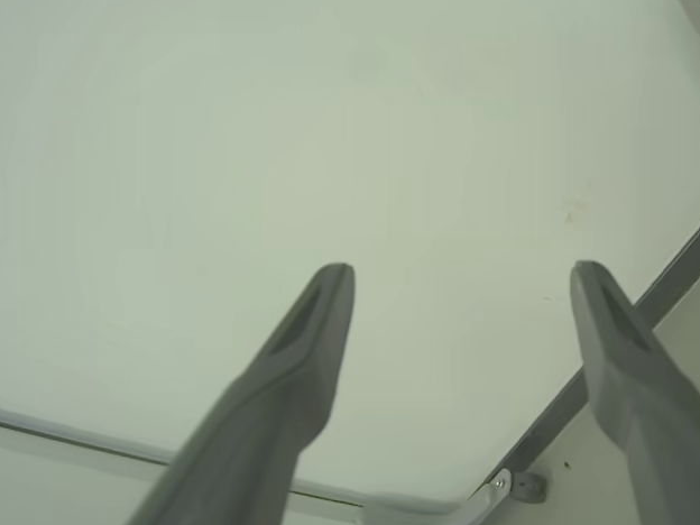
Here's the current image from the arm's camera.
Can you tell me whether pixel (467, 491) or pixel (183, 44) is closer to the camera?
pixel (183, 44)
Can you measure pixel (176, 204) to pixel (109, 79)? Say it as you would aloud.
one hundred forty-one millimetres
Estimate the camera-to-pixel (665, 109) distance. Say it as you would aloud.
five hundred twenty-one millimetres
